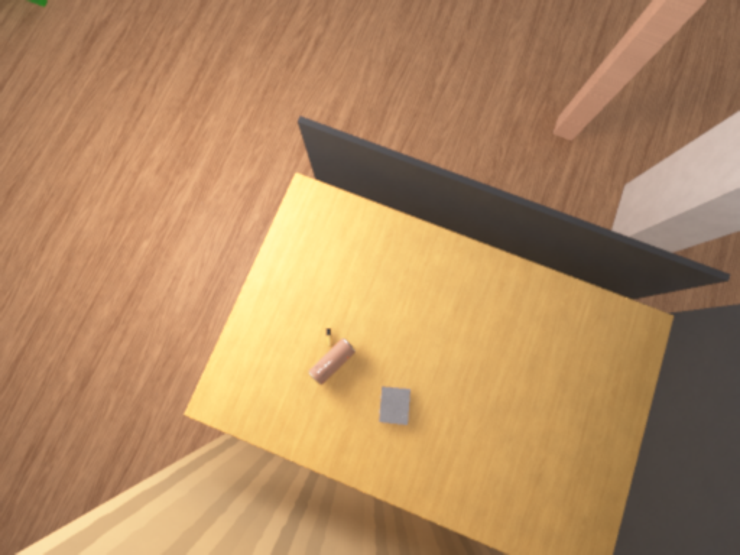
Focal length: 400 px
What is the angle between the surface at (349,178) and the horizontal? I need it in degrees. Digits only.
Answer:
90
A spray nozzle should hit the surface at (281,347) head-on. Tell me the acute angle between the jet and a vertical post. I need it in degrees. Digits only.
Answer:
0
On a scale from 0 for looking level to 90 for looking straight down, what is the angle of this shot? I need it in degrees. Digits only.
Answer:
79
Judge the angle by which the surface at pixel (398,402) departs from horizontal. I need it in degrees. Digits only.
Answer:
4
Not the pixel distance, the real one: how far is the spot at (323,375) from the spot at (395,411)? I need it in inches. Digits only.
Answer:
8.6
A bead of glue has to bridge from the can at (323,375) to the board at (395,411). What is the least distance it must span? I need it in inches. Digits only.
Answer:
4.6
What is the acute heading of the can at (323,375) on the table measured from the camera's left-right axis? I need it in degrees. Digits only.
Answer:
44
